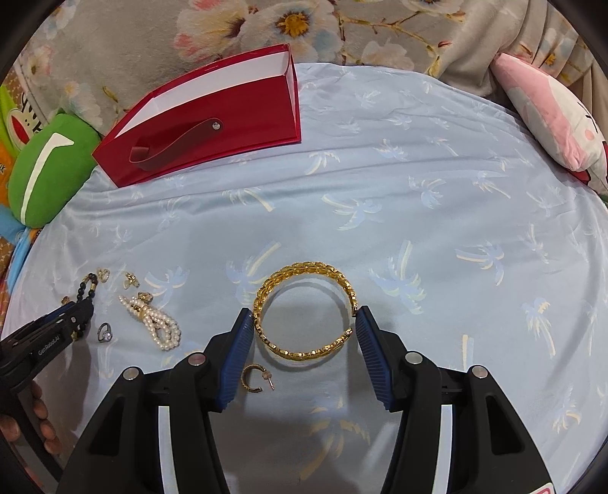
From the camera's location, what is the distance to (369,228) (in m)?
0.178

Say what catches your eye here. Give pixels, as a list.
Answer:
- gold bangle (304,308)

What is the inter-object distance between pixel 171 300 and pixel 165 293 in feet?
0.035

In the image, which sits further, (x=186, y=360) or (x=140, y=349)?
(x=140, y=349)

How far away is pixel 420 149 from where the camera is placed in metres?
0.244

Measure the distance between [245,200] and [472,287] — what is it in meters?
0.203

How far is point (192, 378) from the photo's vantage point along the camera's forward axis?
6.5 centimetres

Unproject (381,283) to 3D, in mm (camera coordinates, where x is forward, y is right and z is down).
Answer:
(149, 50, 19)

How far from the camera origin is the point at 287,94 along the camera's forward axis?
0.707ft

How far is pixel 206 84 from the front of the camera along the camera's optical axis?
0.365 m

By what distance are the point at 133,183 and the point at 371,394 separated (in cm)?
41.6

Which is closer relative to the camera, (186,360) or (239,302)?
(186,360)

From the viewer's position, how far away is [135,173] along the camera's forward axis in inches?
11.04

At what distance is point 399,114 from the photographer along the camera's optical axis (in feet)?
1.004

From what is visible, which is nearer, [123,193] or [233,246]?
[233,246]

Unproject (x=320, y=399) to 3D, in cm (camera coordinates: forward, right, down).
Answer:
(11.2, 0.8, 7.9)

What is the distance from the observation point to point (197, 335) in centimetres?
14.2

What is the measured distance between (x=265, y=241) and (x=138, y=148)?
0.241 meters
